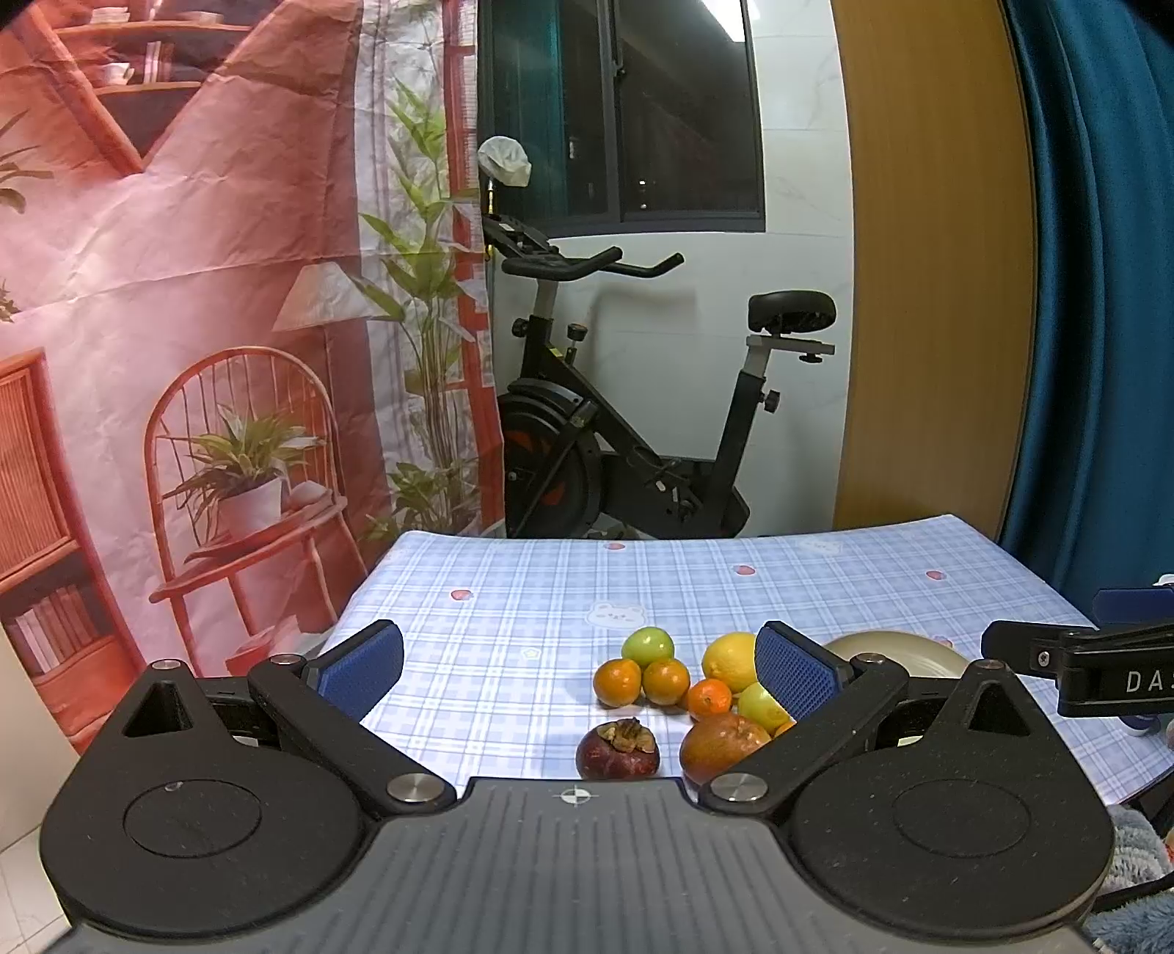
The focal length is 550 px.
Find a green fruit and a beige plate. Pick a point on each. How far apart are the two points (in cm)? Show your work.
Green fruit: pixel (650, 643), depth ≈ 45.0 cm
Beige plate: pixel (919, 654), depth ≈ 41.4 cm
Gap across the image ≈ 25.3 cm
Depth gap = 45.0 - 41.4 = 3.6 cm
Distance = √(gap across the image² + depth gap²) = √(25.3² + 3.6²) = 25.6 cm
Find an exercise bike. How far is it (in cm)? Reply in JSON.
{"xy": [560, 478], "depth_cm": 144.1}
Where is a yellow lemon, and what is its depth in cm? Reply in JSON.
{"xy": [727, 660], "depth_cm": 41.9}
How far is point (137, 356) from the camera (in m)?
0.580
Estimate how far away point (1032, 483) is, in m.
0.619
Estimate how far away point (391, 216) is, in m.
0.949
